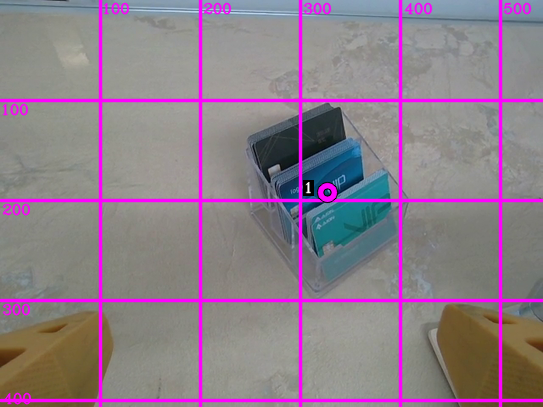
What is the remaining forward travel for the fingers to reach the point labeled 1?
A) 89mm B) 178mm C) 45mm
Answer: B) 178mm
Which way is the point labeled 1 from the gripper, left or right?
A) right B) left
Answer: A) right
